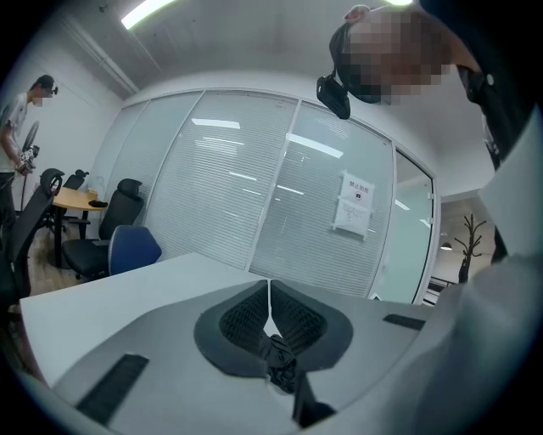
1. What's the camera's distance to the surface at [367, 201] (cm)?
About 89.9 cm from the camera.
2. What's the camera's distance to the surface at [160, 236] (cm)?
About 91.6 cm from the camera.
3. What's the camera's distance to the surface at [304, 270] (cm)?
About 88.6 cm from the camera.
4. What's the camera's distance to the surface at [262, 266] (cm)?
About 89.1 cm from the camera.
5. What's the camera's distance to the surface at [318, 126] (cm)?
About 94.7 cm from the camera.
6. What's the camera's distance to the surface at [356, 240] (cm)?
About 89.3 cm from the camera.
